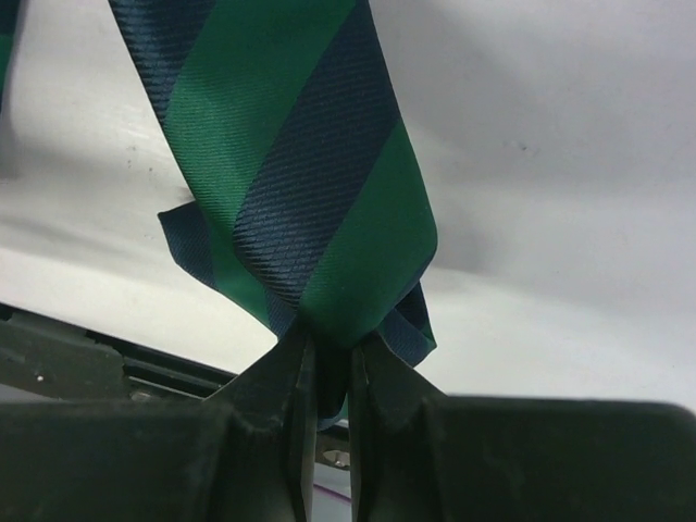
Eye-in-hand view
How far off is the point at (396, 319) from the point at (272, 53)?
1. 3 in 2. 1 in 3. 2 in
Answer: 1. 3 in
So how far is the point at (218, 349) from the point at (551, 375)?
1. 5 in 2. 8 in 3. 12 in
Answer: 2. 8 in
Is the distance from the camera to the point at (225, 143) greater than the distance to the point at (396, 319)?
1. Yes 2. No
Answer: 2. No
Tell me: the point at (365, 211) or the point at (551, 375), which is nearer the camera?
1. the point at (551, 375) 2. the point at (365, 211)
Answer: 2. the point at (365, 211)
